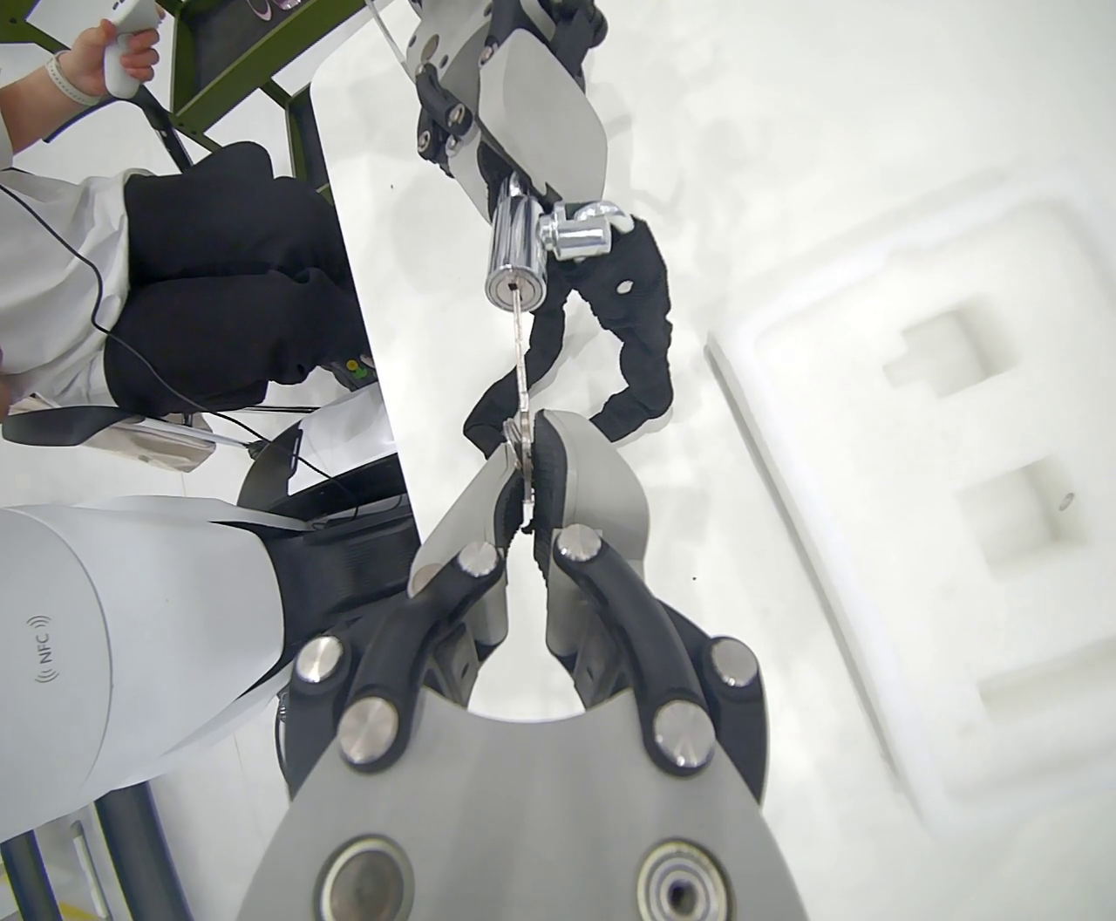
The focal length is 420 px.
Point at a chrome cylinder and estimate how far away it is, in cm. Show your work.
Location: (517, 257)
Edge pixels: (491, 243), (542, 243)
Apparent span = 542 - 491 = 51 px
Actual span ~ 1.7 cm
Depth = focal length * actual span / apparent span = 420 * 1.7 / 51 = 14.0 cm
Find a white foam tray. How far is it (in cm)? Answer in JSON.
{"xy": [924, 394], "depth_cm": 20.5}
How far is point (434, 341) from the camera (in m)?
0.362
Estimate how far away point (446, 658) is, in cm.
7.4
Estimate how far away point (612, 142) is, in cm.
30.5
